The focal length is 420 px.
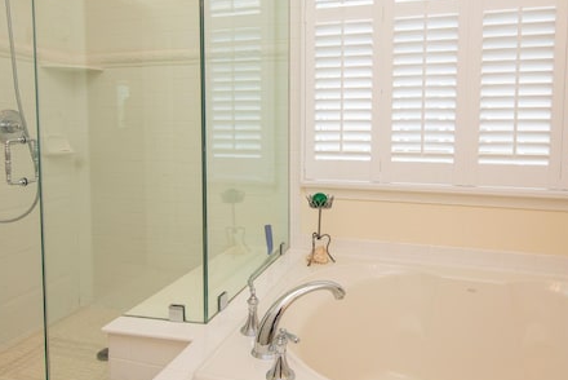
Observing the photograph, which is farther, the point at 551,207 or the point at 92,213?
the point at 92,213

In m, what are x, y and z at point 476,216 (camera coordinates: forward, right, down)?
(1.82, 0.84, 0.11)

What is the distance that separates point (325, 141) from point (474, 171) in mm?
656

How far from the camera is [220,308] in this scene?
1443 mm

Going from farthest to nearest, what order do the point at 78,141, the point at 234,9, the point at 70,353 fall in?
the point at 78,141 > the point at 70,353 > the point at 234,9

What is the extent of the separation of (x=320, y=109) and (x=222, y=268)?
871 millimetres

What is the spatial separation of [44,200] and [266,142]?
99cm

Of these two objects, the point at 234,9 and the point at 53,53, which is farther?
the point at 53,53

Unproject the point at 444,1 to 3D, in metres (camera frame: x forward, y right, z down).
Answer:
(1.70, 0.67, -0.79)

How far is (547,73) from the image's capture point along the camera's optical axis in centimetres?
161

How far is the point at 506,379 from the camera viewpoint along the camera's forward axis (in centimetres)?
163

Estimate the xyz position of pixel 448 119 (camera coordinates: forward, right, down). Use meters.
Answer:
(1.77, 0.70, -0.30)

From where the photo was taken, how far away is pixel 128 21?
6.55ft

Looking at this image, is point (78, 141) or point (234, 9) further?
point (78, 141)

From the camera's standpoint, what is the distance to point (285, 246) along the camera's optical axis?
209 cm

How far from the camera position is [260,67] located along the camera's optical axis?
5.65ft

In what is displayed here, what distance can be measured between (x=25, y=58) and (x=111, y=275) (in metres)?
1.08

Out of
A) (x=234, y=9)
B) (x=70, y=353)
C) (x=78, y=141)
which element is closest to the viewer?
(x=234, y=9)

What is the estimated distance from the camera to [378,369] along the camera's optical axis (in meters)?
1.70

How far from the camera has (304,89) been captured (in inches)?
76.9

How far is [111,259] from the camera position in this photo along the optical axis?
2.12 metres

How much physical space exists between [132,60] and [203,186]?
0.99 meters

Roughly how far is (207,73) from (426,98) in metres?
0.97
